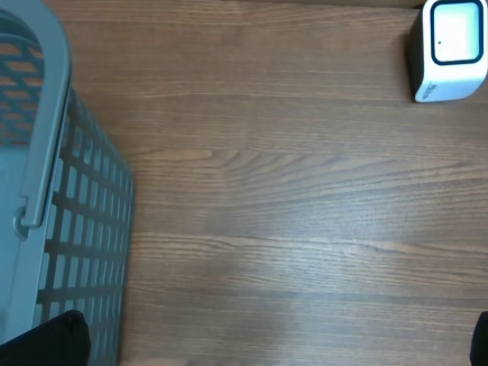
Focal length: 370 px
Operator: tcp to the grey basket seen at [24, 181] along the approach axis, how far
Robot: Roughly 5.3 inches
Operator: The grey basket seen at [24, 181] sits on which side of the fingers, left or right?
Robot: Left
